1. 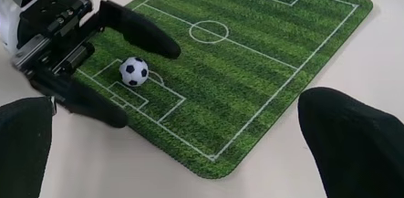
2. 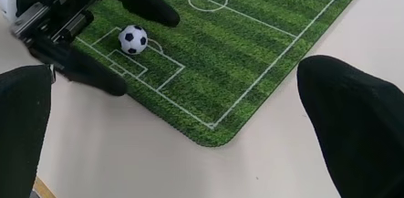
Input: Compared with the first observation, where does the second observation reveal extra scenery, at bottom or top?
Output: bottom
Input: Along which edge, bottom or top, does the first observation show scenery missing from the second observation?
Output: top
